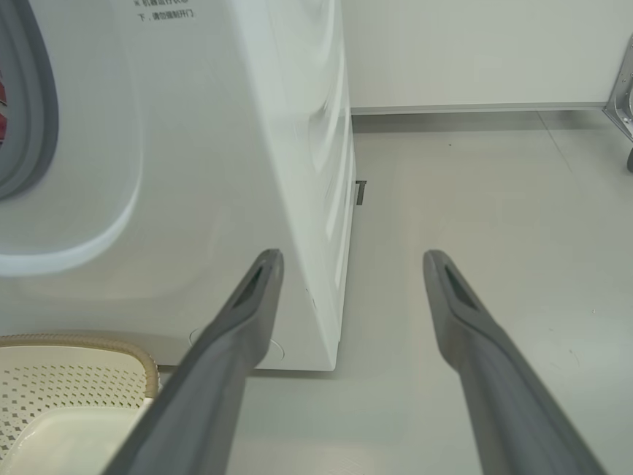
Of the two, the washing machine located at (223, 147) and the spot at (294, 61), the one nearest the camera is the washing machine located at (223, 147).
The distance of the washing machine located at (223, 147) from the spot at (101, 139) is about 92 millimetres.
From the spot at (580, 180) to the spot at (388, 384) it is 561 millimetres.
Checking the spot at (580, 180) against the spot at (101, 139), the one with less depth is the spot at (101, 139).
